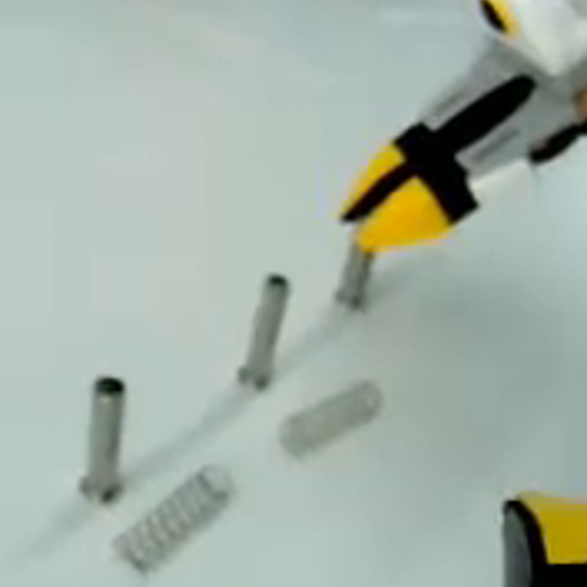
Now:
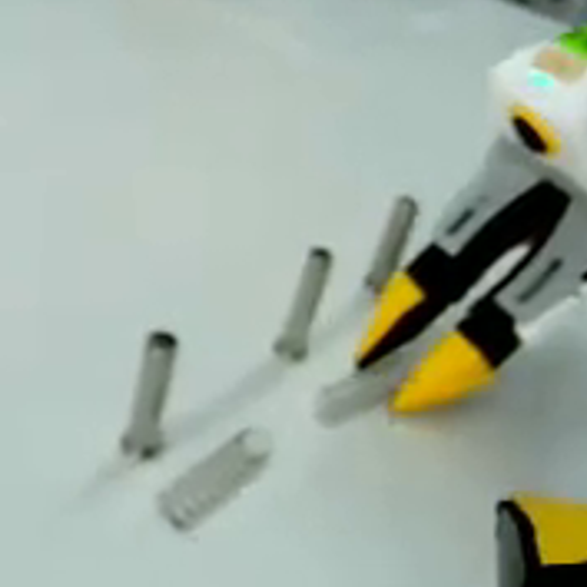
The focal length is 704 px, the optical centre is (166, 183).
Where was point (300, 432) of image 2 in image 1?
[266, 464]
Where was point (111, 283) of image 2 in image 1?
[71, 316]
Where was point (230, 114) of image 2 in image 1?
[194, 130]
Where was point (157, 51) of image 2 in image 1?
[120, 69]
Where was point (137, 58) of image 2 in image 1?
[100, 77]
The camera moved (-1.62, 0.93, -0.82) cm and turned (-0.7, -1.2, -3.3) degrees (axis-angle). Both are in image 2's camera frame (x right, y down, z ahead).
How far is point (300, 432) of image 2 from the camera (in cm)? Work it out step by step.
Match in image 1: (266, 464)
Lens distortion: too large to triangulate
Estimated depth: about 28.9 cm
